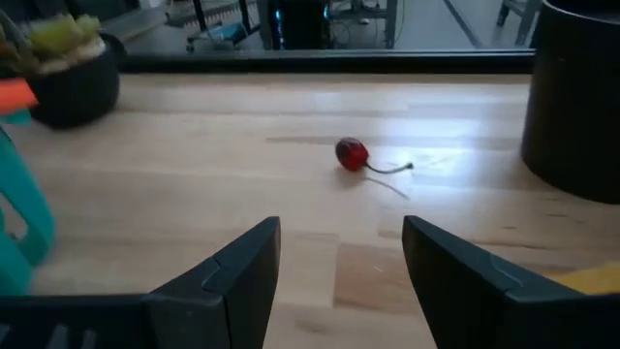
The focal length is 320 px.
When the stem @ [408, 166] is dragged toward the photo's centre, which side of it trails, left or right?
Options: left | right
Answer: right
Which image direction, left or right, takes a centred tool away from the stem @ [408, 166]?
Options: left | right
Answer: left
